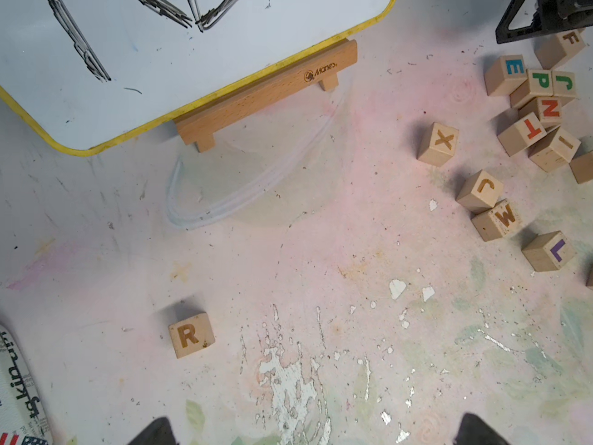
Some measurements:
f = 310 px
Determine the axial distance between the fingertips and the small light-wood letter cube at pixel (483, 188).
0.254 m
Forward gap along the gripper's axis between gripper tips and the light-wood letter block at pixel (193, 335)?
0.153 m
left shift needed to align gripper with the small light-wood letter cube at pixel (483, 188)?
no
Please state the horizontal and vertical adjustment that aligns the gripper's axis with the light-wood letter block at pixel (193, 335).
left: 0.111 m, then down: 0.107 m
